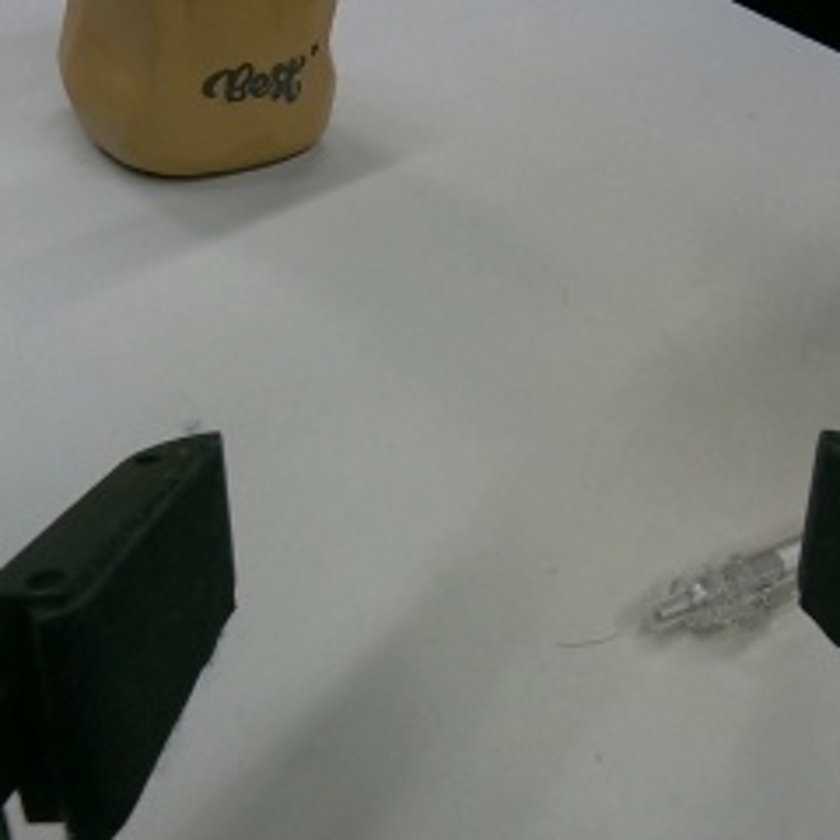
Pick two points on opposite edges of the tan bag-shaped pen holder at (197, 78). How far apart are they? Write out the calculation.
True size ≈ 7.9 cm
Edges: (68, 87), (334, 87)
Apparent size = 334 - 68 = 266 px
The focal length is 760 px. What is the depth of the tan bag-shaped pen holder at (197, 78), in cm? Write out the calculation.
Distance = focal length * true size / apparent size = 760 * 7.9 / 266 = 22.6 cm
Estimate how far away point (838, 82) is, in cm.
43.6
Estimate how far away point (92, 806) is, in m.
0.07
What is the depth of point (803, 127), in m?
0.38
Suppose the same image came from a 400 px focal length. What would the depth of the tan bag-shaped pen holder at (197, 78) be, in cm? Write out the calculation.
Distance = focal length * true size / apparent size = 400 * 7.9 / 266 = 11.9 cm
